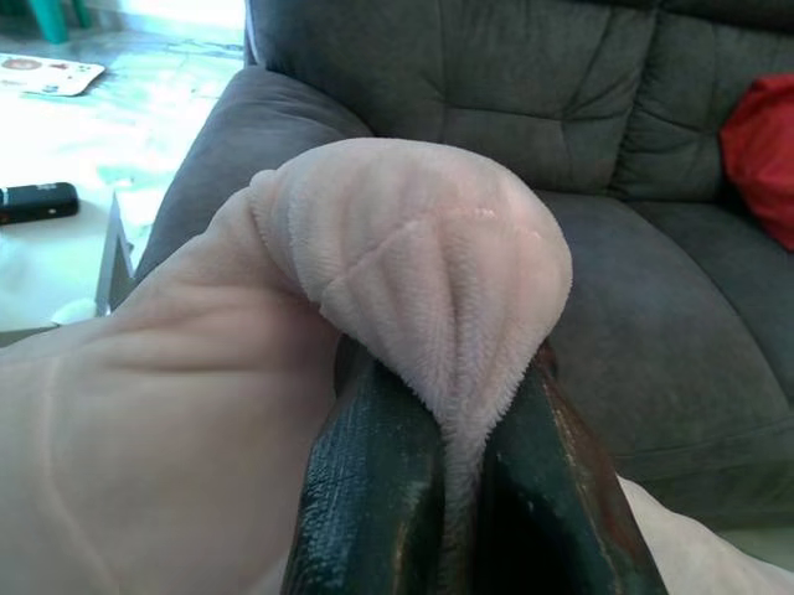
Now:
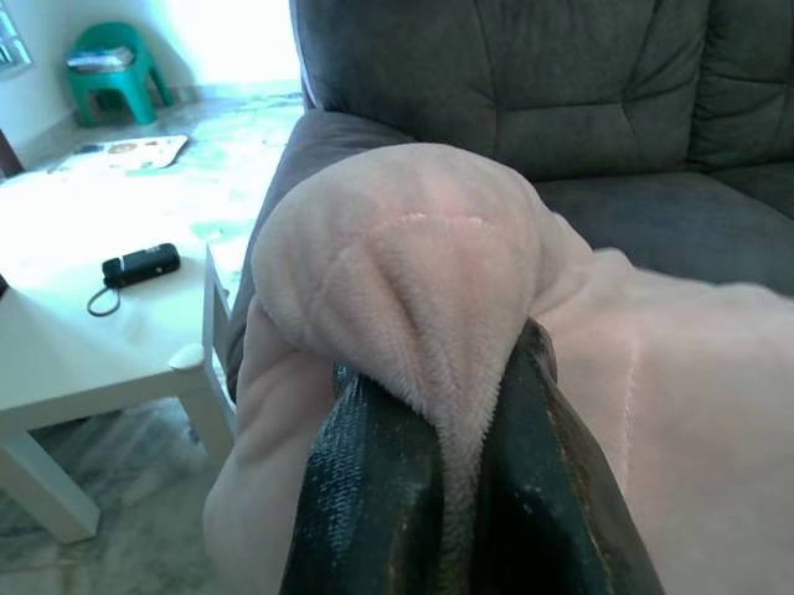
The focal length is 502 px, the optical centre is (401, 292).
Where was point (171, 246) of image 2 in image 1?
[70, 186]
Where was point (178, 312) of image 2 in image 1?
[69, 262]
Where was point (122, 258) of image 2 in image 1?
[6, 191]
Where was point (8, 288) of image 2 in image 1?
out of view
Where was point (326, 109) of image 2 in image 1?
[269, 68]
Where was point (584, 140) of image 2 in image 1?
[522, 150]
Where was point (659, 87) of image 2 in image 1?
[596, 112]
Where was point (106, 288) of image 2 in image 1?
out of view
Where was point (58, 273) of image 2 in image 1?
out of view
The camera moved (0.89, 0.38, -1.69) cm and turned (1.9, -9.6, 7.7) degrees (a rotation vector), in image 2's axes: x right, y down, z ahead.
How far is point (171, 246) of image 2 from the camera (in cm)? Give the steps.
In image 1: (70, 186)
Lens distortion: small
Without the rotation = (70, 186) rotated by (-1.9, 9.6, -7.7) degrees = (172, 248)
Shift in y = 248 - 246 = 2 px, too small to triangulate
Depth by eye ≈ 87.6 cm
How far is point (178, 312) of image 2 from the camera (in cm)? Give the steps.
In image 1: (69, 262)
Lens distortion: small
Without the rotation = (69, 262) rotated by (-1.9, 9.6, -7.7) degrees = (179, 316)
Shift in y = 316 - 312 = 4 px, too small to triangulate
Depth by eye ≈ 75.6 cm
